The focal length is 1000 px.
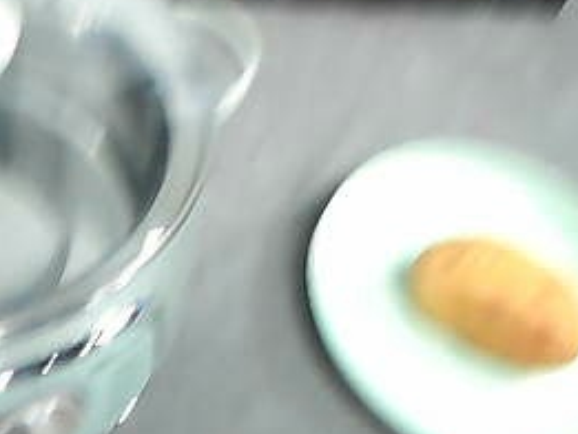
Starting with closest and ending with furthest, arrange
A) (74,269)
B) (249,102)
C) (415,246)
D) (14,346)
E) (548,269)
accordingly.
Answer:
(14,346) < (74,269) < (548,269) < (415,246) < (249,102)

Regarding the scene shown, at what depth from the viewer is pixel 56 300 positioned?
1.182 ft

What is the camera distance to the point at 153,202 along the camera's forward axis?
408 millimetres

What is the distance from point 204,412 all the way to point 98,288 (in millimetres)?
152

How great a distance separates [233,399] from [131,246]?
0.487ft

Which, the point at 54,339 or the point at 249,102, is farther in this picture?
the point at 249,102

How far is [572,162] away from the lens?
0.676 metres

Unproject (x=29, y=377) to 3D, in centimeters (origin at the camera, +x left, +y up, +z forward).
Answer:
(8.9, -5.5, 35.4)

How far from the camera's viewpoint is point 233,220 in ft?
1.891

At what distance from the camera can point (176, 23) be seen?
0.464 metres

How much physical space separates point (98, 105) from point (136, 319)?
0.158 meters

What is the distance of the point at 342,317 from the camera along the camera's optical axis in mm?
552

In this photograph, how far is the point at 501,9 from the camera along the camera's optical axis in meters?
0.768

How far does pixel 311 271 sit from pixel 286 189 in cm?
7.3

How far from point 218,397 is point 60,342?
0.160 metres

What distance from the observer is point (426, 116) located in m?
0.671

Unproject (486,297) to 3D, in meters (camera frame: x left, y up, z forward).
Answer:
(-0.100, -0.040, 0.518)

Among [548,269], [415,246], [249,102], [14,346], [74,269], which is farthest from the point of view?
[249,102]

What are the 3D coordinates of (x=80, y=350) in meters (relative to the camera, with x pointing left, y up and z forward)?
(0.074, -0.047, 0.364)

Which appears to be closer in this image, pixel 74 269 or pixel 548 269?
pixel 74 269

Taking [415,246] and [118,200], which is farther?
[415,246]

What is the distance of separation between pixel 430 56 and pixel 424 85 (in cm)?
3.3

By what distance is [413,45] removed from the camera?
28.17 inches
